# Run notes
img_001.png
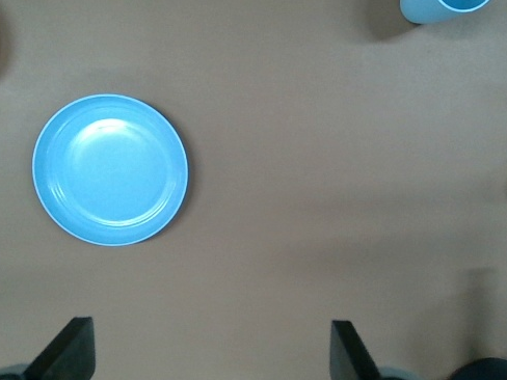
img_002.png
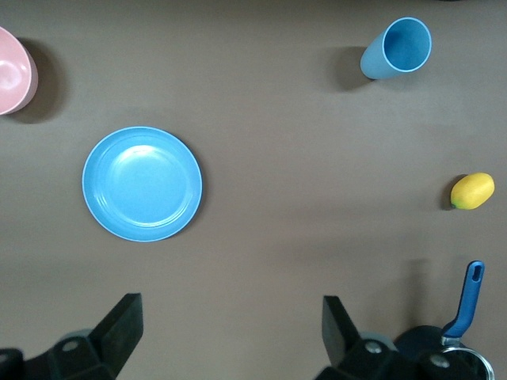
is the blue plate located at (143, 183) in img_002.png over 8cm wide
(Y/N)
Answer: Y
